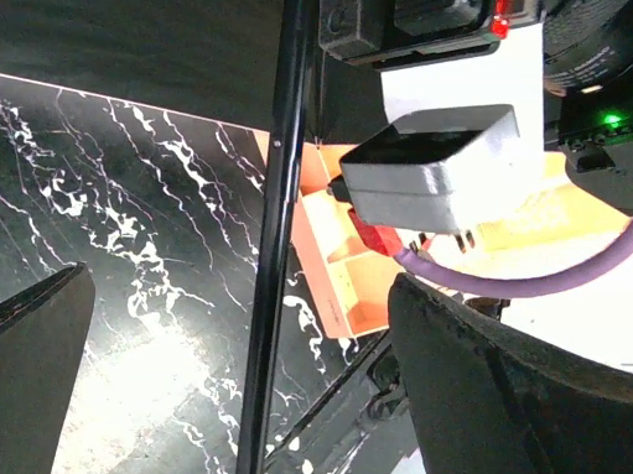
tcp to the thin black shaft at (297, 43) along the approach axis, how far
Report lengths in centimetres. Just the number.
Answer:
4.3
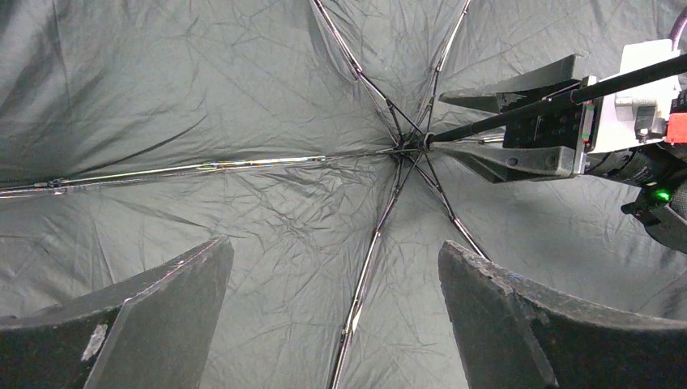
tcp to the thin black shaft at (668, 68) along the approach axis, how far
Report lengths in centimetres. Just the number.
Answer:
10.4
